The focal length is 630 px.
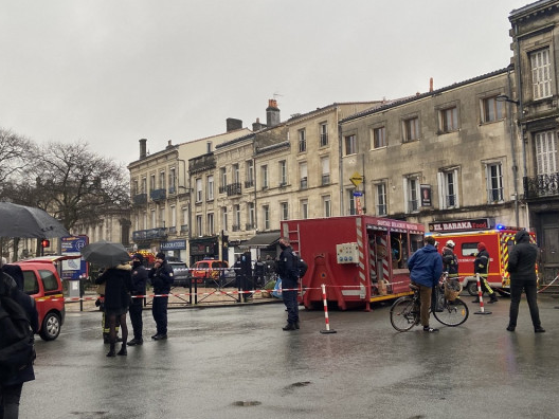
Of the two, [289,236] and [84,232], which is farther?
[84,232]

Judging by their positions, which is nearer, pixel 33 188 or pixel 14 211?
pixel 14 211

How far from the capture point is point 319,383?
806 cm

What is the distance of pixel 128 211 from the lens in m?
43.7

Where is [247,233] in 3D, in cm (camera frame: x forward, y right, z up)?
(4968, -258, -188)

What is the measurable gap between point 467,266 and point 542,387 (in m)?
18.0

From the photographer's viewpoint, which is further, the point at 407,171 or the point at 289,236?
the point at 407,171

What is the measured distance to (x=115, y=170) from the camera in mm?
37672

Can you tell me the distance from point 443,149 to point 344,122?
797cm

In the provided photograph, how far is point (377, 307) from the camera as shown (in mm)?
19778

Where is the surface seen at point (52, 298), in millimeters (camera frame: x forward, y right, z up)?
(13941, -5149, -2031)

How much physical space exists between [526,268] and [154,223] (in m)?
52.9

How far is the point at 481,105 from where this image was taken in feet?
113

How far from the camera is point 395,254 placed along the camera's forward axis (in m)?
21.1

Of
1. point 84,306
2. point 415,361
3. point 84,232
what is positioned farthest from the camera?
point 84,232

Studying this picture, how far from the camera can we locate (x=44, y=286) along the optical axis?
13.9 m

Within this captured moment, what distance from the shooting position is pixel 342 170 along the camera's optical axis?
41714 millimetres

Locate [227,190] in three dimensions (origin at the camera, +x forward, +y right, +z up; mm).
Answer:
(52185, -4381, 1542)

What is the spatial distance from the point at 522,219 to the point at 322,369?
1020 inches

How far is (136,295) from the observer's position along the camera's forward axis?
12.4 m

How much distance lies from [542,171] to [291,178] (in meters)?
18.3

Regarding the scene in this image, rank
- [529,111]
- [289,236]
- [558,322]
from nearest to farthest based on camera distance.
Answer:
[558,322]
[289,236]
[529,111]

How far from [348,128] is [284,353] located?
32.1 m
